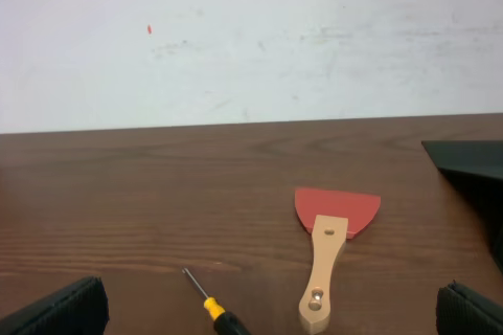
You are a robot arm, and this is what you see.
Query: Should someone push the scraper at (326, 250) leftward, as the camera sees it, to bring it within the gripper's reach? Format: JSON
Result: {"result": "yes"}
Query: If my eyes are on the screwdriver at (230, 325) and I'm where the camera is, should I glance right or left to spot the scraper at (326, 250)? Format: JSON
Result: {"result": "right"}
